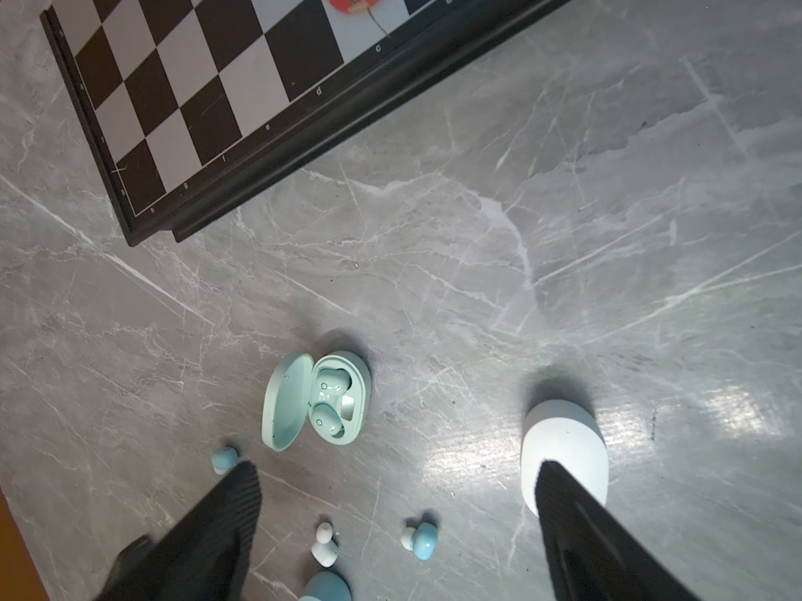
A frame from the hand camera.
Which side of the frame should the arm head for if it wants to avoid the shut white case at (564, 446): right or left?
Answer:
left
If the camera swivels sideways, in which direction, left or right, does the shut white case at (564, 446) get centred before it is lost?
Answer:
right
